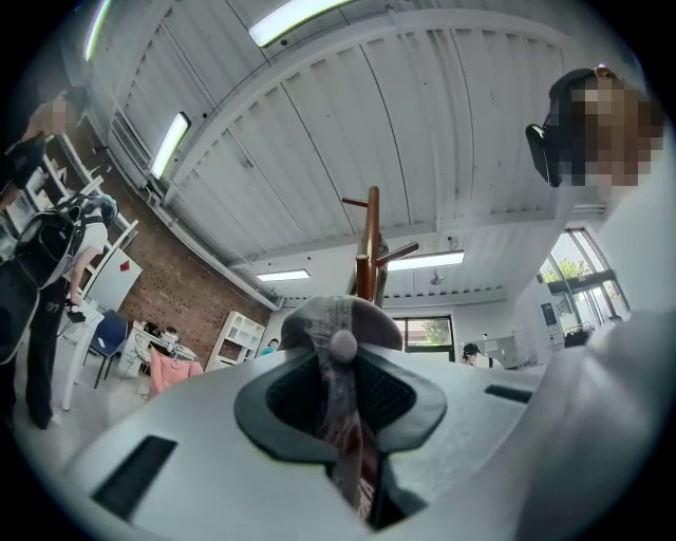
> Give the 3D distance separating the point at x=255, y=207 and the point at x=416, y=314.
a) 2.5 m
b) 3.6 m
b) 3.6 m
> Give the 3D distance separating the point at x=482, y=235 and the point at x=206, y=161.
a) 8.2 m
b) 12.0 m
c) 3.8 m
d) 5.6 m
c) 3.8 m
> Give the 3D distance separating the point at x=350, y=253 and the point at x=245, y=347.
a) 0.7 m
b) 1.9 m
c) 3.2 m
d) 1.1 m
c) 3.2 m
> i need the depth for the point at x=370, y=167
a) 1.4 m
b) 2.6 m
a) 1.4 m
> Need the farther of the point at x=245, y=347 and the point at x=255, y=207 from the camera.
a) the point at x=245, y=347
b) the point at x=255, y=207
a) the point at x=245, y=347
